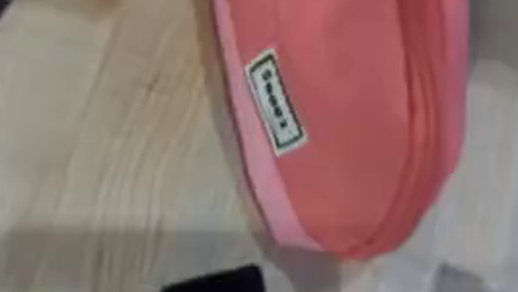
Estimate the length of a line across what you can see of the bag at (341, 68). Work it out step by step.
Actual size ≈ 9.2 cm
Edges: (226, 68), (468, 68)
Apparent size = 468 − 226 = 242 px
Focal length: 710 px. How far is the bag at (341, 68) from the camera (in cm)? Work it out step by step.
Distance = focal length × actual size ÷ apparent size = 710 × 9.2 ÷ 242 = 27.0 cm
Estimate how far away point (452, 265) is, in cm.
31.4
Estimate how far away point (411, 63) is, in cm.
23.0
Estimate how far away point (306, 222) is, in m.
0.278
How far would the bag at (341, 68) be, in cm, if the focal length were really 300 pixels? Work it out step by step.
Distance = focal length × actual size ÷ apparent size = 300 × 9.2 ÷ 242 = 11.4 cm
